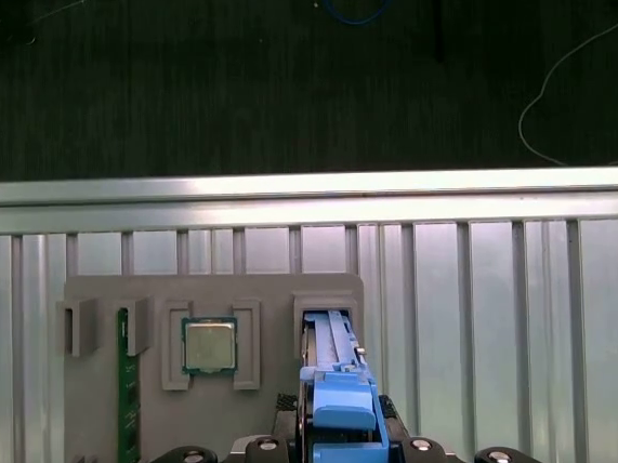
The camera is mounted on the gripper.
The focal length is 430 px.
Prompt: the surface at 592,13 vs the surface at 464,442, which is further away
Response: Looking at the surface at 592,13 and the surface at 464,442, the one further back is the surface at 592,13.

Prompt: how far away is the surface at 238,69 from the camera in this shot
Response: Along the camera's viewing axis, the surface at 238,69 is 44.2 in out.

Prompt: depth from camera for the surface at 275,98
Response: Relative to the camera, the surface at 275,98 sits at a depth of 44.2 in.

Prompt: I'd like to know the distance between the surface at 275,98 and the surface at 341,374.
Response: A string stretched from the surface at 275,98 to the surface at 341,374 would measure 41.8 in.

